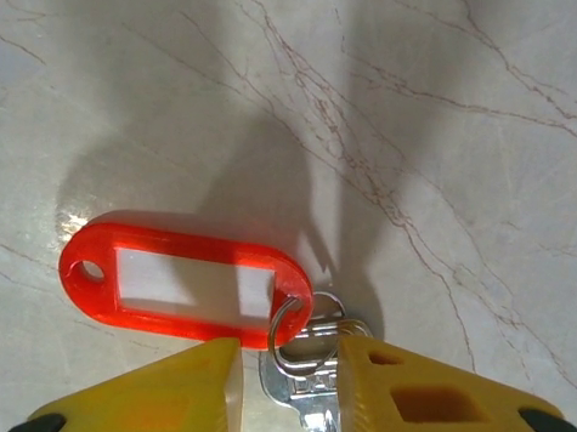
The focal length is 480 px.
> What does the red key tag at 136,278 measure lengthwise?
about 5.0 cm
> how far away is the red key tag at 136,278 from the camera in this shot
about 9.4 cm
